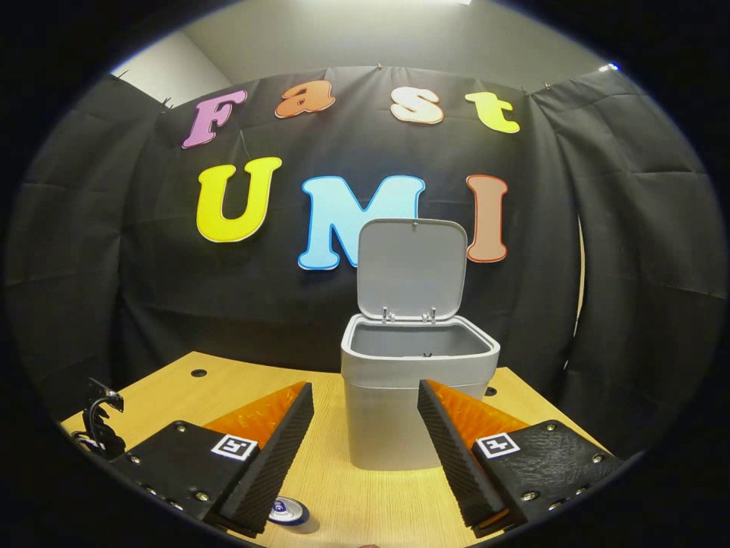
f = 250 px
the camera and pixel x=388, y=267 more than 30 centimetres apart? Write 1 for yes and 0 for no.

1

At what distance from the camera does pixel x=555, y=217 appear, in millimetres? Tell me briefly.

Relative to the camera, pixel x=555, y=217 sits at a depth of 649 millimetres.

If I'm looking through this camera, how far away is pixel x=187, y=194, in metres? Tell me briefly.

From where the picture was taken, pixel x=187, y=194 is about 0.603 metres away.

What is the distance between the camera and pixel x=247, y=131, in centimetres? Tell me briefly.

Looking through the camera, pixel x=247, y=131 is about 62.8 centimetres away.

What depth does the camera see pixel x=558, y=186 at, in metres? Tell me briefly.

The depth of pixel x=558, y=186 is 0.643 metres.

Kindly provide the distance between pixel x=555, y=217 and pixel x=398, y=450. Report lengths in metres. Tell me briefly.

A straight line from pixel x=555, y=217 to pixel x=398, y=450 would be 0.913 metres long.

